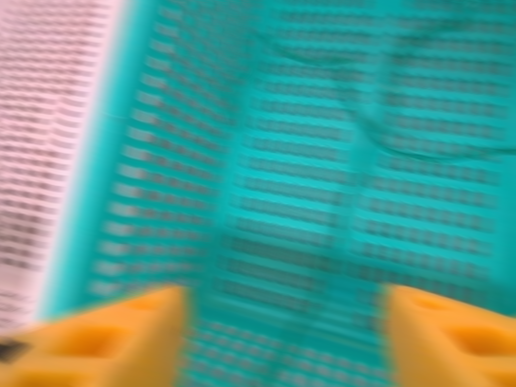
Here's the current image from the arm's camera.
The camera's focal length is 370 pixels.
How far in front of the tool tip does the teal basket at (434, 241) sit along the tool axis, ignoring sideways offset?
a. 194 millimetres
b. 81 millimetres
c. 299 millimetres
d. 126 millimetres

d. 126 millimetres

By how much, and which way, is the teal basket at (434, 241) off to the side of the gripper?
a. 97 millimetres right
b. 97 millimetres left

a. 97 millimetres right

